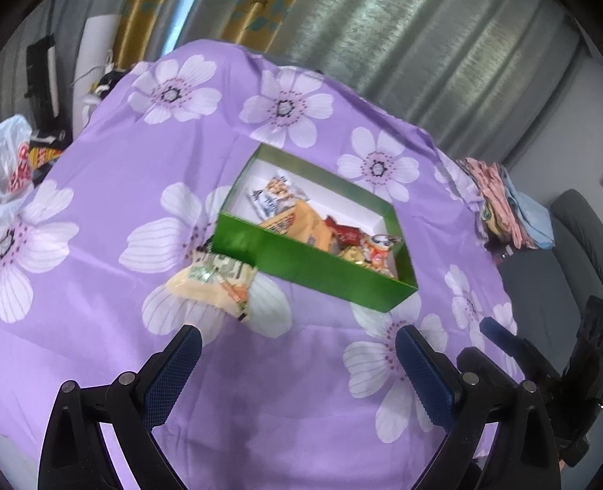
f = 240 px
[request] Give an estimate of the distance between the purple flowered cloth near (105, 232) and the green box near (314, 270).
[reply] approximately 25.5 cm
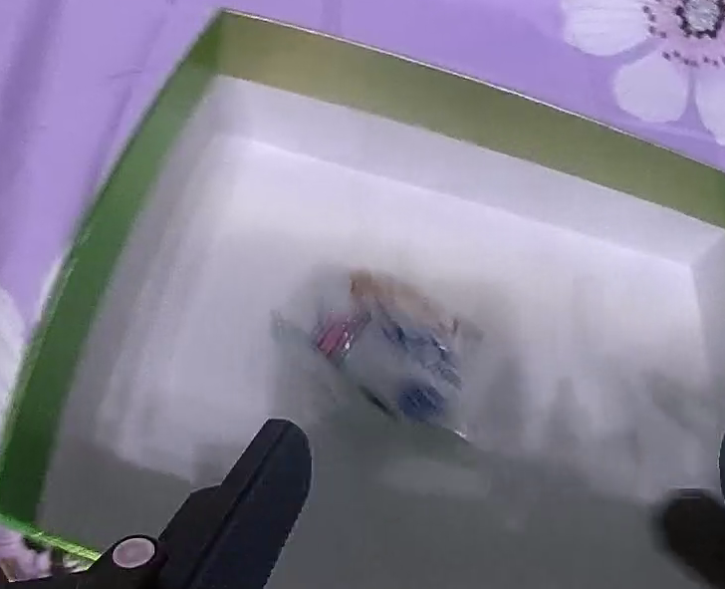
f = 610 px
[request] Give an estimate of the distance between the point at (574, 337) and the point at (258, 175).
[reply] approximately 15.8 cm
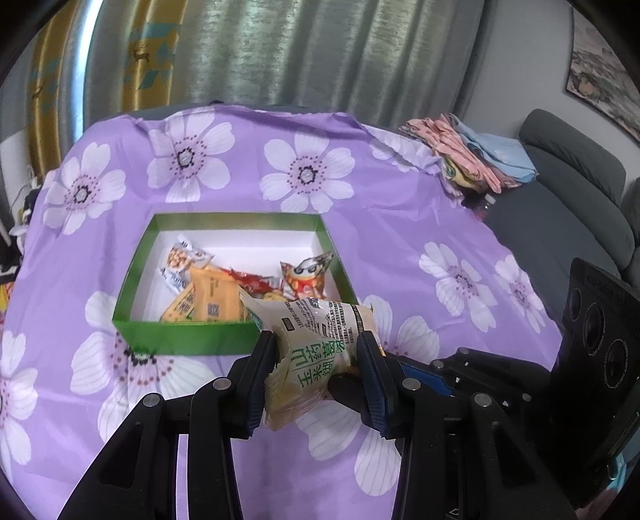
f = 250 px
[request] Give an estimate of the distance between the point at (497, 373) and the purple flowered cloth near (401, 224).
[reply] approximately 49.6 cm
